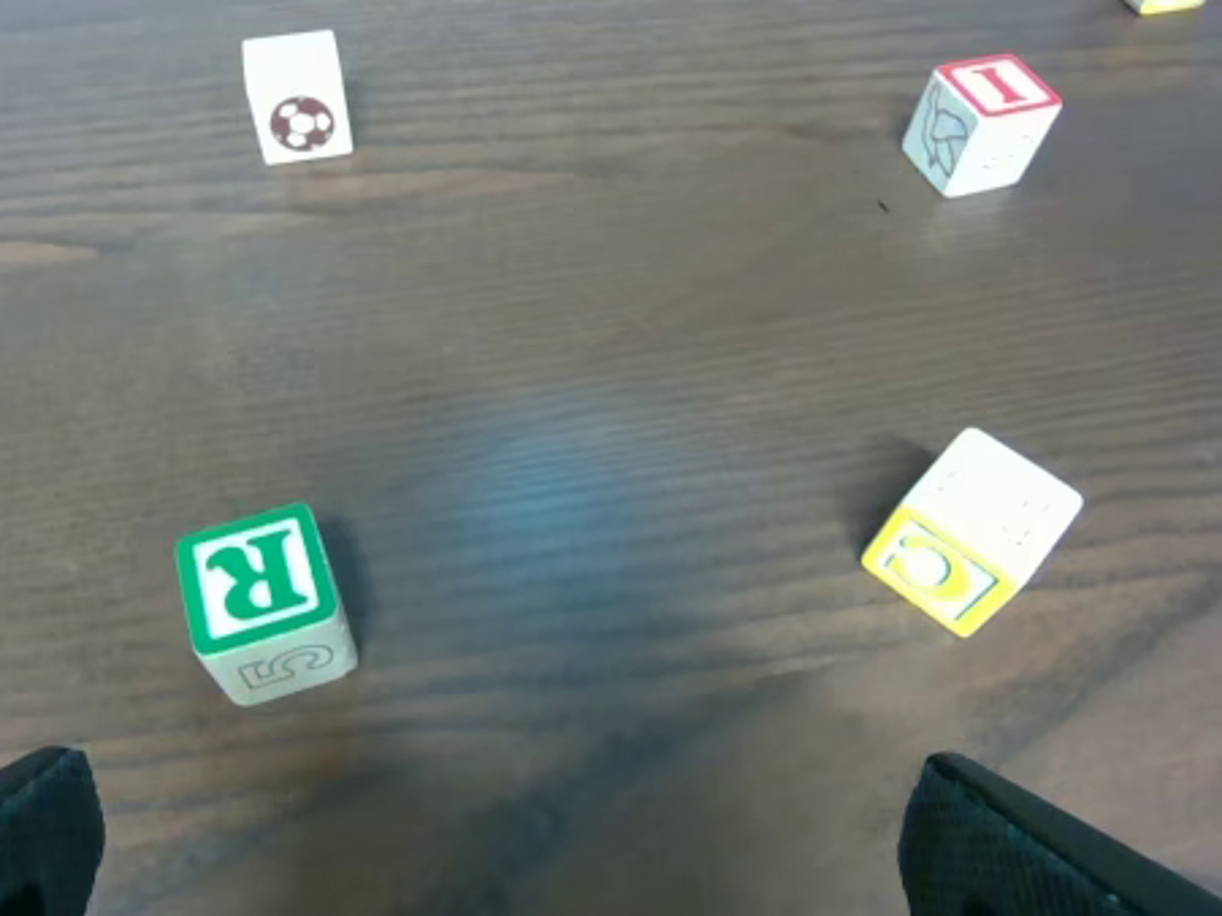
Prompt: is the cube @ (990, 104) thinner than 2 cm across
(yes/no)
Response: No

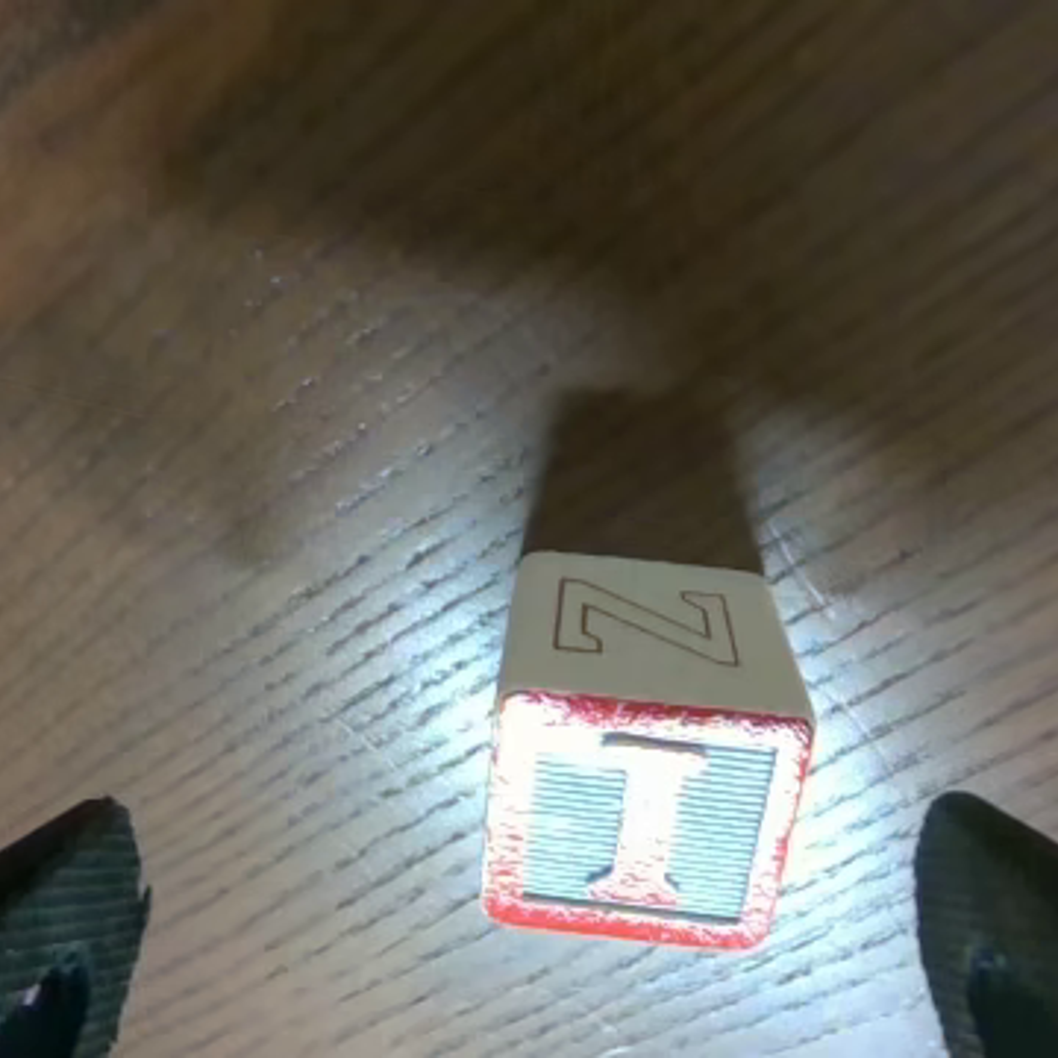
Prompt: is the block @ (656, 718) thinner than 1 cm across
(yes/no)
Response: No

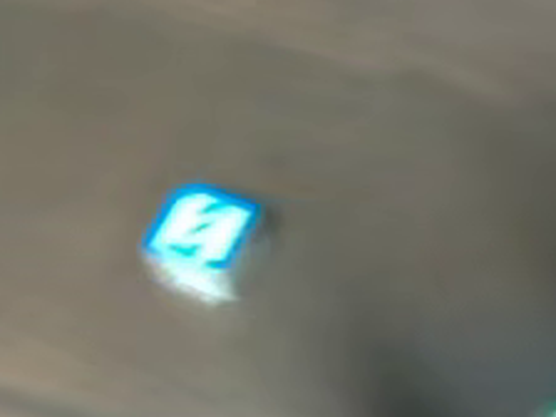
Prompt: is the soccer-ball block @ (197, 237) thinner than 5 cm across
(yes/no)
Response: Yes

